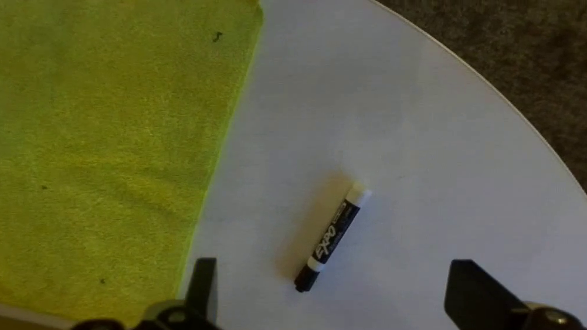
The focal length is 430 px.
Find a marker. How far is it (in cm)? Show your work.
Location: (333, 235)
Endpoints: (298, 291), (362, 185)
Apparent span = √((362 − 298)² + (291 − 185)²) = 124 px
Physical span ≈ 12.6 cm
Distance = focal length × physical span / apparent span = 430 × 12.6 / 124 = 43.7 cm
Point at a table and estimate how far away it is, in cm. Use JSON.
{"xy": [420, 135], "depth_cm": 38.7}
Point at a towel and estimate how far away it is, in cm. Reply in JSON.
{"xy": [68, 152], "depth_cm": 41.2}
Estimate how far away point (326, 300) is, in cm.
45.2
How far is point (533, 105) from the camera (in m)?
1.043
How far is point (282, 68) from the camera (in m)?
0.376
